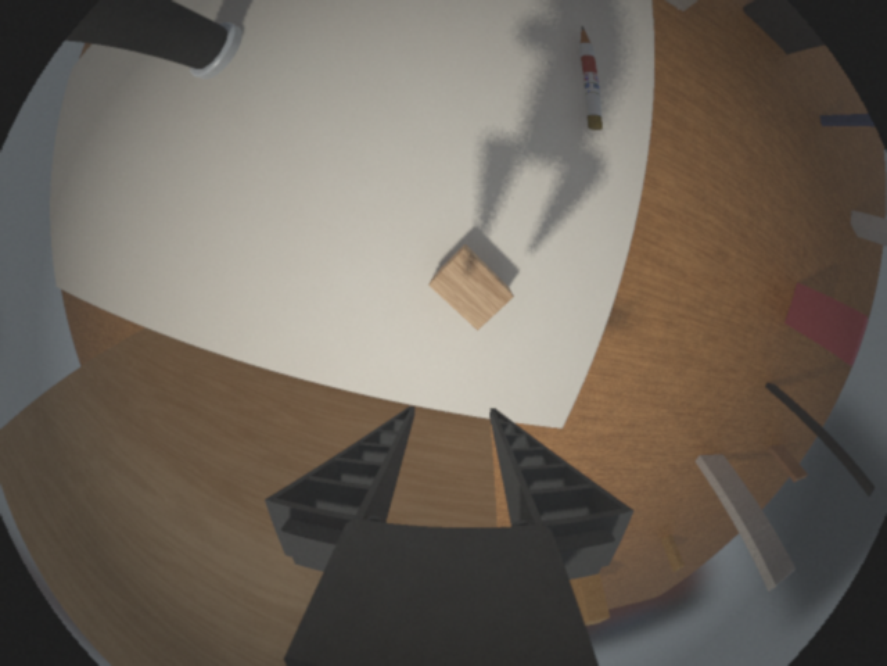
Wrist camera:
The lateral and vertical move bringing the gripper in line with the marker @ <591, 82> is 14 cm to the right and 29 cm up.
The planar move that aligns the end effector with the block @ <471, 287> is 2 cm to the right and 8 cm up.
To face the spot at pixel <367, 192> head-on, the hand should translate 9 cm to the left and 18 cm up.
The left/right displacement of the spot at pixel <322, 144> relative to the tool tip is 14 cm to the left.
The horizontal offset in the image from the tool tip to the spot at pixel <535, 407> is 10 cm to the right.
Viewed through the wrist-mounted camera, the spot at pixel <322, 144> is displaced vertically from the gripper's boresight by 23 cm up.
